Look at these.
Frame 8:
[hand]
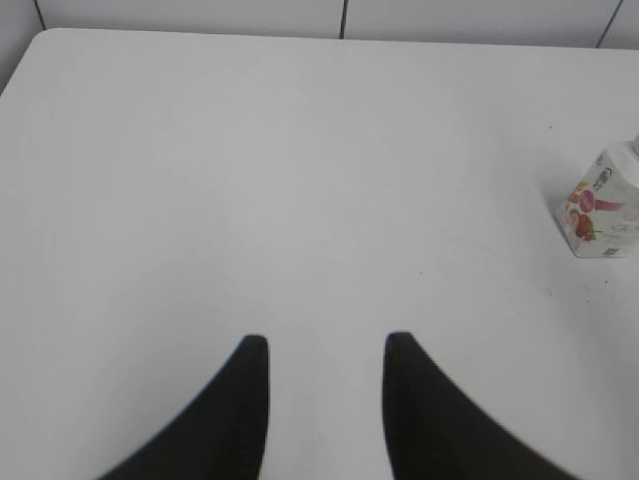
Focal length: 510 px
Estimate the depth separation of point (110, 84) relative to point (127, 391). Approx. 22.2 centimetres.
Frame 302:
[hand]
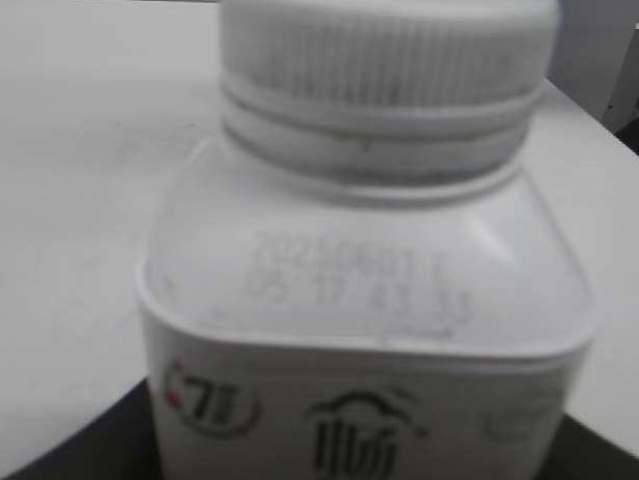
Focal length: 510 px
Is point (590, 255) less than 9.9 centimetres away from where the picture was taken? No.
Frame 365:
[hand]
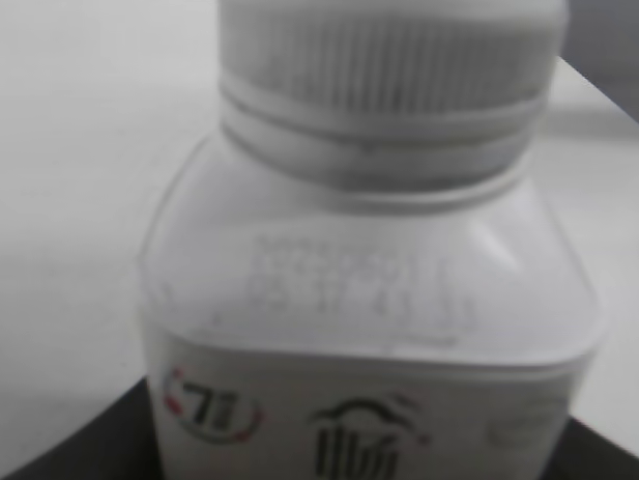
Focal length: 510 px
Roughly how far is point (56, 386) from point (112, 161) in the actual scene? Approx. 14.2 centimetres.
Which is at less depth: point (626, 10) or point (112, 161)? Point (112, 161).
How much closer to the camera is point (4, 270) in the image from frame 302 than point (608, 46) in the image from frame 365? 37.1 centimetres.
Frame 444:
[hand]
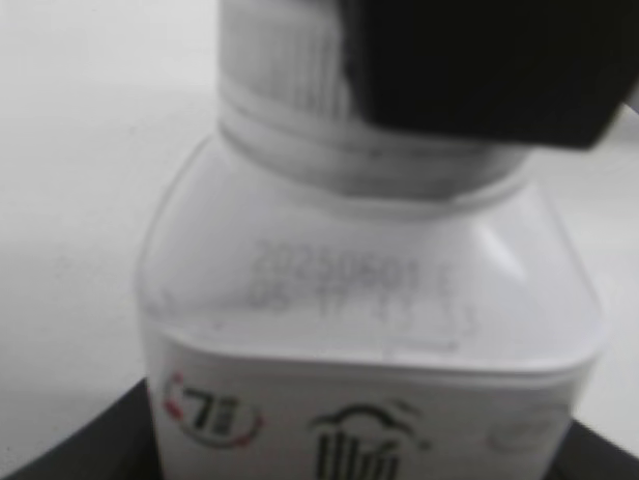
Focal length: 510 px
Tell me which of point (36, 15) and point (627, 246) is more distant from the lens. Point (36, 15).
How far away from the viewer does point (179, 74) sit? Approx. 37.3 centimetres.
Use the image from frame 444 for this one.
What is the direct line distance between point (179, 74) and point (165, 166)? Approx. 14.2 centimetres.
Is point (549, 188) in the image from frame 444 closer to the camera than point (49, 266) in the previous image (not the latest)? No.
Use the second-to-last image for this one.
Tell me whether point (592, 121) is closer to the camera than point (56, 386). No.
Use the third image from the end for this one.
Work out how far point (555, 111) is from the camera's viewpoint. Approx. 36.3 centimetres.
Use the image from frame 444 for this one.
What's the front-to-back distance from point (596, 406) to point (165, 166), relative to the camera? Approx. 9.7 centimetres.
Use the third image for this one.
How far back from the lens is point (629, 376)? Approx. 17.2 centimetres.
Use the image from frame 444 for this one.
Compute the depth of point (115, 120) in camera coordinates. Approx. 30.2 centimetres.
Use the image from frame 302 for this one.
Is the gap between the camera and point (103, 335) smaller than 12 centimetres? No.
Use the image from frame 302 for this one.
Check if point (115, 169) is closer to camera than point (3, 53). Yes.
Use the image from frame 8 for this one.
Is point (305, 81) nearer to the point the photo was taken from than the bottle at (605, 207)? No.
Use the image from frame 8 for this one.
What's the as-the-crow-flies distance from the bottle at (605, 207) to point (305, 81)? Approx. 35.1 centimetres.
